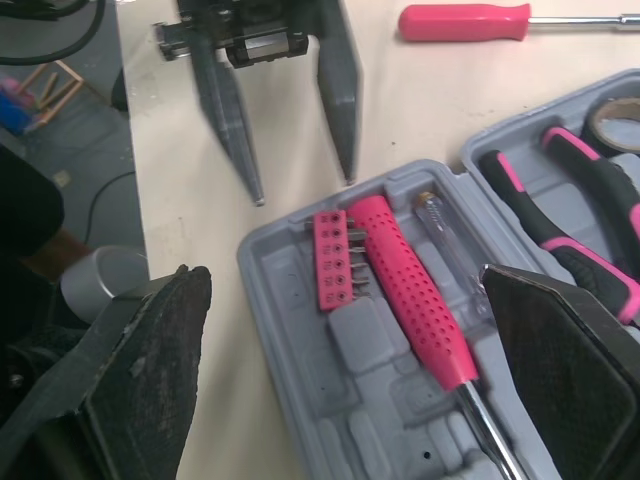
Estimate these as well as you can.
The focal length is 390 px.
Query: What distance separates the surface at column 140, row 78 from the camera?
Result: The surface at column 140, row 78 sits about 12.8 in away.
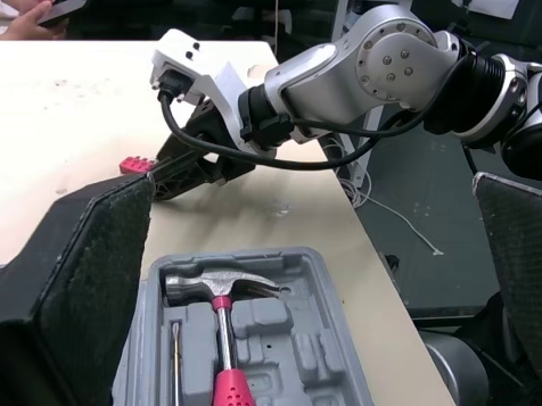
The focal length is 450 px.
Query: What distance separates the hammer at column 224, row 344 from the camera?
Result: The hammer at column 224, row 344 sits about 10.4 in away.
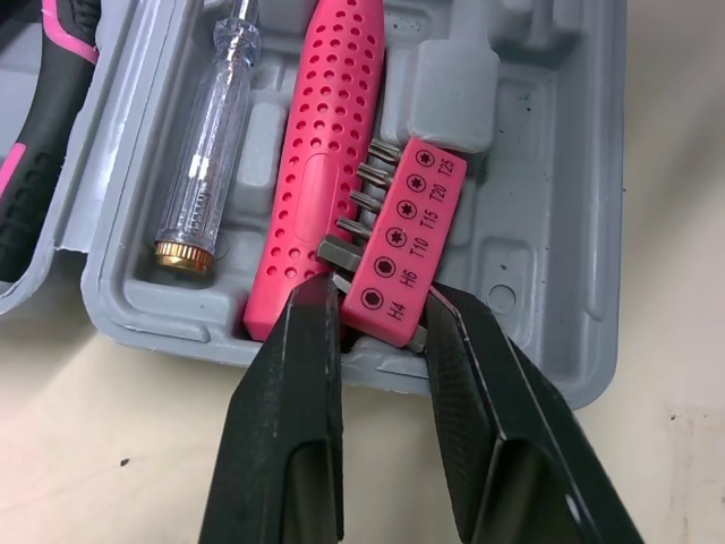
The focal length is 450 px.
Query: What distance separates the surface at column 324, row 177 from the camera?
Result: The surface at column 324, row 177 sits about 4.3 in away.
